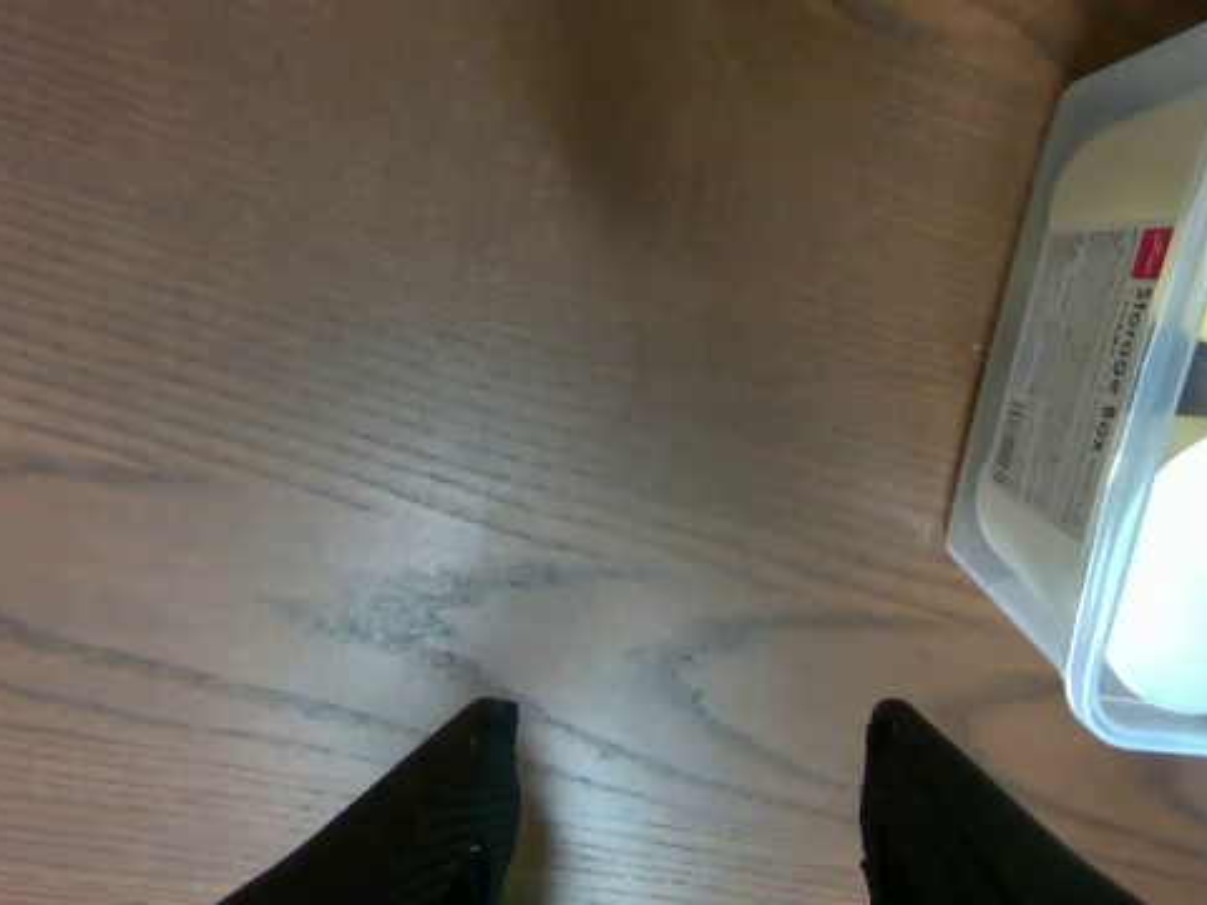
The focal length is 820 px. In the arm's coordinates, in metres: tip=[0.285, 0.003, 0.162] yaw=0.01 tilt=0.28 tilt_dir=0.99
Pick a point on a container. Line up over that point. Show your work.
Container: pixel (1160, 189)
Where the gripper would land: (588, 443)
Gap right in the picture ~ 0.129 m
Gap up in the picture ~ 0.075 m
Picture right, in the arm's axes = (cos(yaw), sin(yaw)) = (cos(0.01), sin(0.01)) = (1.000, 0.010)
Picture up, in the arm's axes = (-sin(yaw), cos(yaw)) = (-0.010, 1.000)
Move = gap right * picture right + gap up * picture up = 0.129 * (1.000, 0.010) + 0.075 * (-0.010, 1.000) = (0.128, 0.076) m
Goal = tip + move = (0.285, 0.003) + (0.128, 0.076) = (0.413, 0.079) m
Distance to move = sqrt(0.128**2 + 0.076**2) = 0.149 m
Already lined up (within 0.02 m)? 0.149 >= 0.02, so no
